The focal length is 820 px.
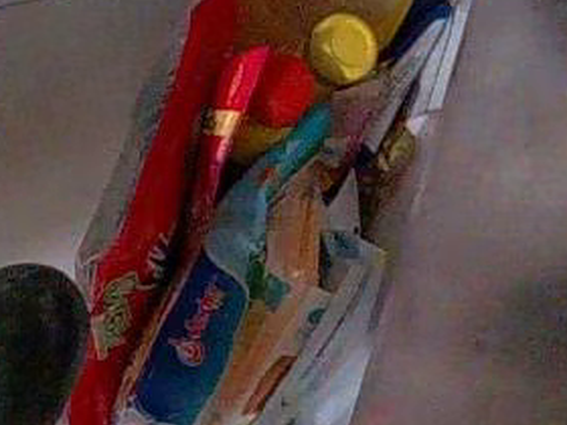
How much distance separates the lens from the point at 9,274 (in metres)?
0.10

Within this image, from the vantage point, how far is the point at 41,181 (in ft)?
2.08

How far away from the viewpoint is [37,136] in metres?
0.64

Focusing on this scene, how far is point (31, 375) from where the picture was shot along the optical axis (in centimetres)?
8.7

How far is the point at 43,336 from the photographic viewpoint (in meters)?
0.09
